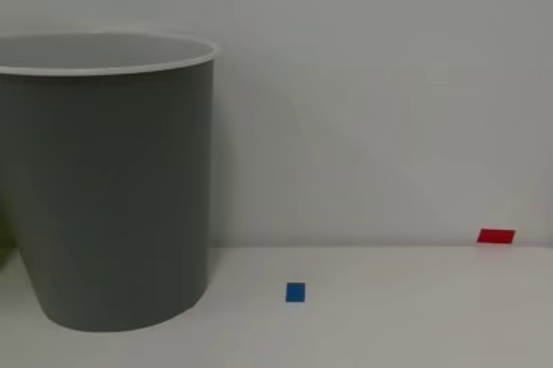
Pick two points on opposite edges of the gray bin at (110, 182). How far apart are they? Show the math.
True size ≈ 28.5 cm
Edges: (107, 32), (107, 331)
Size in pixels = 331 − 32 = 299 px
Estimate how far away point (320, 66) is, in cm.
60.2
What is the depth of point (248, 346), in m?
0.52
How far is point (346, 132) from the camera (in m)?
0.64
